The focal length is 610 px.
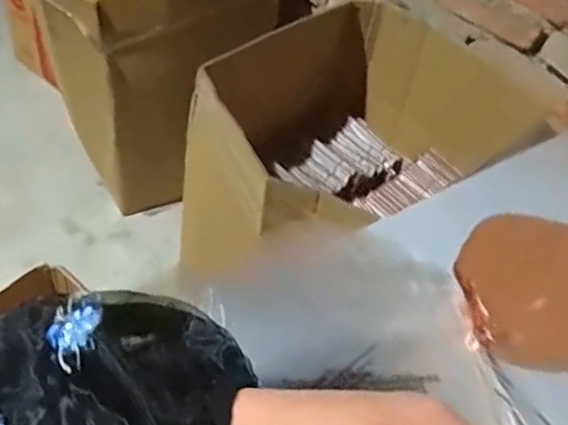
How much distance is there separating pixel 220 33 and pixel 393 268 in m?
0.861

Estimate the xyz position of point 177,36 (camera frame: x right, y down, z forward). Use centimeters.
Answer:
(-21.7, -35.7, 120.7)

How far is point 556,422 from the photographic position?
1.583ft

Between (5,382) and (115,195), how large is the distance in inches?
47.53

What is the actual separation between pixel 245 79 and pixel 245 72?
0.011 m

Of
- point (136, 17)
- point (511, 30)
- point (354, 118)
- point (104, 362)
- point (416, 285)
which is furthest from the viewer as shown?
point (354, 118)

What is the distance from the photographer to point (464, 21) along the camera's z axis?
3.565 feet

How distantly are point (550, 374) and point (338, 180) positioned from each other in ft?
2.339

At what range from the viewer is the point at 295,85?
110.9 cm

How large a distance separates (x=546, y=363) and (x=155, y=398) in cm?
36.4

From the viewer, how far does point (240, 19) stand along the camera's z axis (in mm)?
1245

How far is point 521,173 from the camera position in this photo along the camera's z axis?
62.7cm

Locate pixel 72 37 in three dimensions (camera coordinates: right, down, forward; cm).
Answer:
(-42.7, -35.5, 118.0)

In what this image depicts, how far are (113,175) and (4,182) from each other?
0.272 meters

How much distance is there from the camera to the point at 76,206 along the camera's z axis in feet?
4.792

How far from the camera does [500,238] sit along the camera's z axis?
57.9cm

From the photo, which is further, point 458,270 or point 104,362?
point 458,270

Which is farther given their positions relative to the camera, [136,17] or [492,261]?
[136,17]

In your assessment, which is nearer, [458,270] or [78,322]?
[78,322]

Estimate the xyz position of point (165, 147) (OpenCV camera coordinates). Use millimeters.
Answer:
(-273, -151, 1378)

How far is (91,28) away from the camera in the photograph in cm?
114.1

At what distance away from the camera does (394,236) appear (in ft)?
1.797

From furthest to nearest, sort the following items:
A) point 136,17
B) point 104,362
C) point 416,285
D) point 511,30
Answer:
point 136,17 → point 511,30 → point 416,285 → point 104,362
